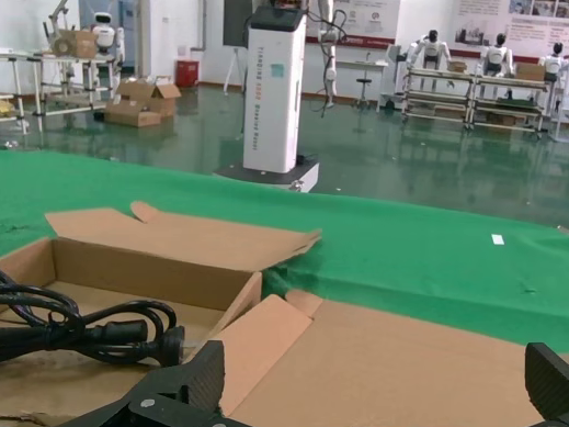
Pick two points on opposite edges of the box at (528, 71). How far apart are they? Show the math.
Real size ~ 37.8 cm
Edge pixels: (516, 70), (544, 73)
Size in pixels = sqrt((544 - 516)**2 + (73 - 70)**2) = 28 px
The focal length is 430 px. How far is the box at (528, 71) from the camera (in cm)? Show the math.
Distance = focal length * real size / size in pixels = 430 * 37.8 / 28 = 580.5 cm
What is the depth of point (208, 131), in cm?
470.6
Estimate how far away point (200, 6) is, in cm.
692.6
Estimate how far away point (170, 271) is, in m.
0.463
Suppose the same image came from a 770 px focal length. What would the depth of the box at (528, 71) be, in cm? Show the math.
Distance = focal length * real size / size in pixels = 770 * 37.8 / 28 = 1039.5 cm
